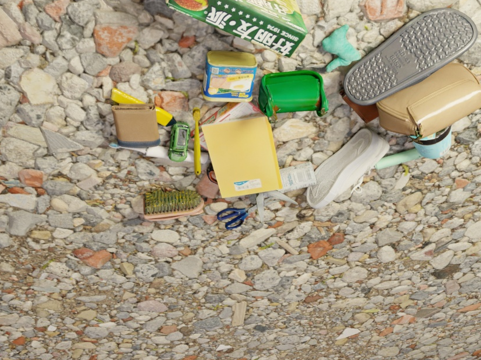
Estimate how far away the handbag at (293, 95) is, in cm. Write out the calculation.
Opposite edges: (258, 102), (328, 102)
Actual span across the line of sight ≈ 13.9 cm
Span in pixels = 328 - 258 = 70 px
Focal length ≈ 540 px
Distance from the camera = focal length · actual span / span in pixels = 540 · 13.9 / 70 = 107.2 cm
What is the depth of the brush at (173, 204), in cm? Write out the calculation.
Opposite edges: (144, 204), (203, 204)
Actual span across the line of sight ≈ 14.4 cm
Span in pixels = 203 - 144 = 59 px
Distance from the camera = focal length · actual span / span in pixels = 540 · 14.4 / 59 = 131.8 cm
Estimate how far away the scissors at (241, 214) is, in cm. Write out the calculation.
Opposite edges: (219, 220), (272, 196)
Actual span across the line of sight ≈ 15.2 cm
Span in pixels = √((272 - 219)² + (220 - 196)²) = 58 px
Distance from the camera = focal length · actual span / span in pixels = 540 · 15.2 / 58 = 141.5 cm
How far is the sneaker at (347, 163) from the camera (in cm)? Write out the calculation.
Opposite edges: (308, 203), (383, 138)
Actual span across the line of sight ≈ 23.9 cm
Span in pixels = √((383 - 308)² + (203 - 138)²) = 99 px
Distance from the camera = focal length · actual span / span in pixels = 540 · 23.9 / 99 = 130.4 cm
